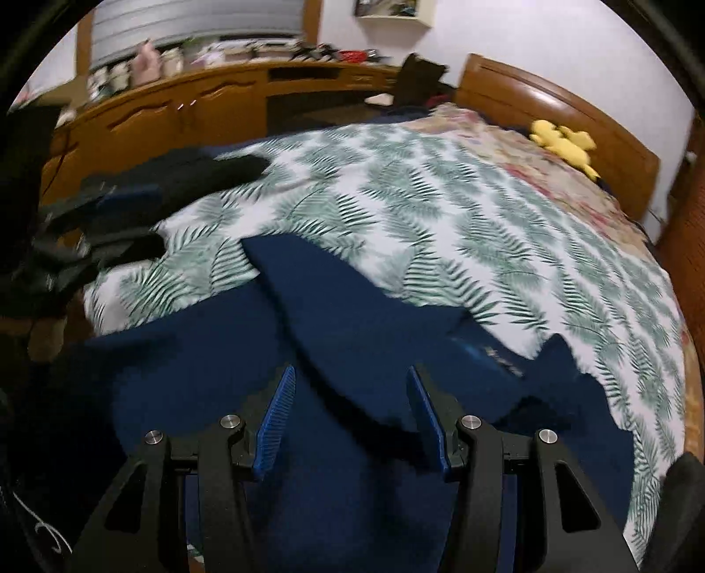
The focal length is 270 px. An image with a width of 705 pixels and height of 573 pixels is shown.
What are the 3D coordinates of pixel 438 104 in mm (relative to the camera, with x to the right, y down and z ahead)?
(472, -1056, 1134)

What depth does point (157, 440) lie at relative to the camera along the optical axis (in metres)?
0.061

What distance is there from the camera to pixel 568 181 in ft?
2.951

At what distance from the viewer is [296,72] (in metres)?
0.873

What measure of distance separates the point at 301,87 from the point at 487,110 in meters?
1.092

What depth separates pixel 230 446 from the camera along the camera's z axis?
67 mm

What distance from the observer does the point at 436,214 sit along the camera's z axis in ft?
1.573

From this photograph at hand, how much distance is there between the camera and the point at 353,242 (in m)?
0.393

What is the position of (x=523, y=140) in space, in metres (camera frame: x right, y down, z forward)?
(0.924, -0.855, 1.051)

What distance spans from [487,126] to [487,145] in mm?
313

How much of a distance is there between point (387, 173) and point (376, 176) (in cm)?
4.4

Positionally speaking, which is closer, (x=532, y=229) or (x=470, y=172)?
(x=532, y=229)

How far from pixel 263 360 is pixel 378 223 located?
0.965 ft

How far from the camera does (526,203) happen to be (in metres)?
0.633

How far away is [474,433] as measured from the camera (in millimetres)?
71

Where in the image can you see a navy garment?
(352, 317)

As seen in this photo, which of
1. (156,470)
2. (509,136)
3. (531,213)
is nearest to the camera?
(156,470)

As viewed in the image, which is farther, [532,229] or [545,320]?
[532,229]
